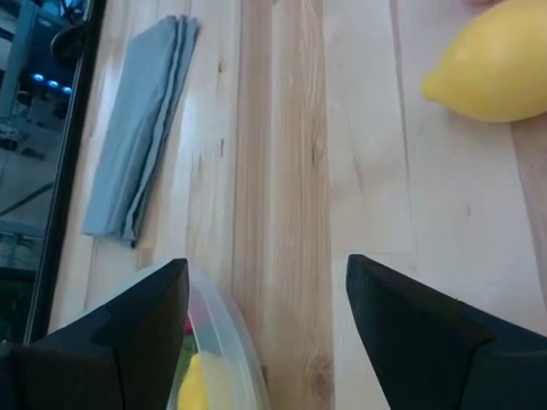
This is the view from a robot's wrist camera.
What planar move lines the claw up with the yellow fruit at column 513, row 70, no forward motion? A rough figure will do.
right 9 centimetres, up 6 centimetres
remaining end effector advance to the yellow fruit at column 513, row 70? A rough figure will do.
about 4 centimetres
